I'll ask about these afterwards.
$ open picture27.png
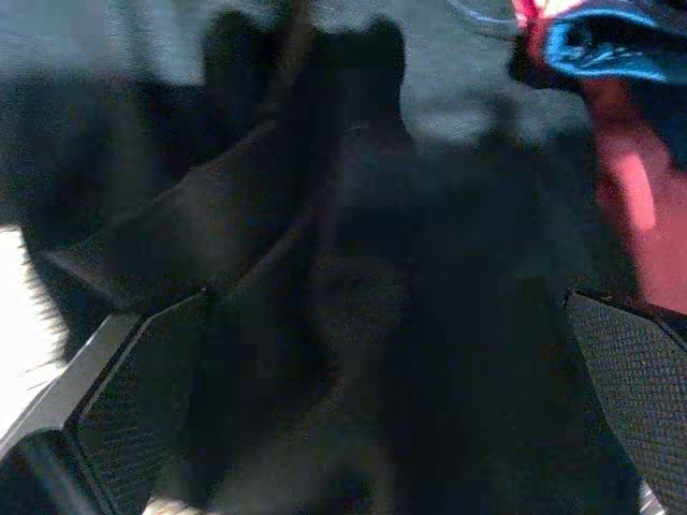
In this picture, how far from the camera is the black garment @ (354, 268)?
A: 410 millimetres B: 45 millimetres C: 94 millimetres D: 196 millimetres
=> C
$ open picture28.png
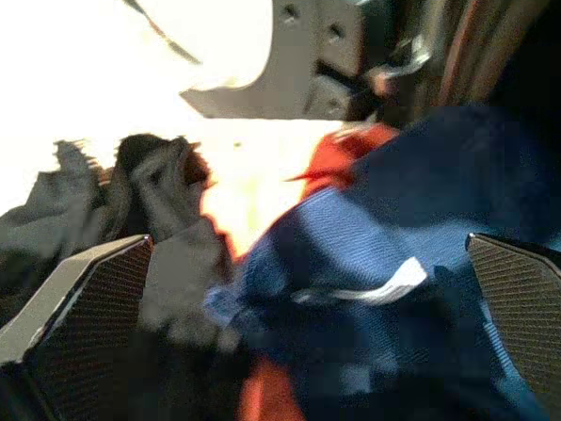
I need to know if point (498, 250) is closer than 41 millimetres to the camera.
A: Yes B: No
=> B
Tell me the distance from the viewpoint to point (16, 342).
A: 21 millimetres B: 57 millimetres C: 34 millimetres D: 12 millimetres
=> B
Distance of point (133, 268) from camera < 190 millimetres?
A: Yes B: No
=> A
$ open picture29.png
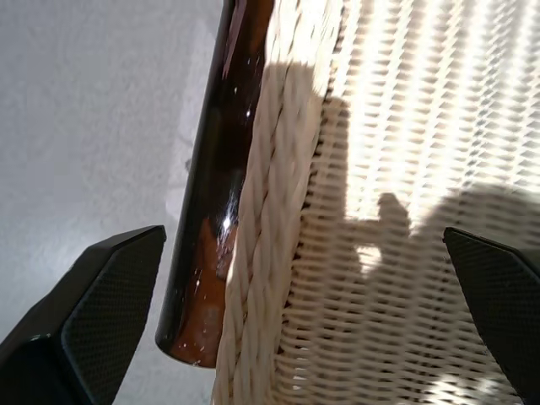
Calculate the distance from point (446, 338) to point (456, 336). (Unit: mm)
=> 5 millimetres.
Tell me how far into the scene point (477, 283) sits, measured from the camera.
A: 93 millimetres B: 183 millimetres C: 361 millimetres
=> A
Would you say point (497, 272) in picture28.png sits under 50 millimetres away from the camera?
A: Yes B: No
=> B
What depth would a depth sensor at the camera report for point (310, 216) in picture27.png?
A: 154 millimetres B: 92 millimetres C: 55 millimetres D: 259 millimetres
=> B
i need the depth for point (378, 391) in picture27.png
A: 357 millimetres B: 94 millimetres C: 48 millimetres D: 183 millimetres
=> B
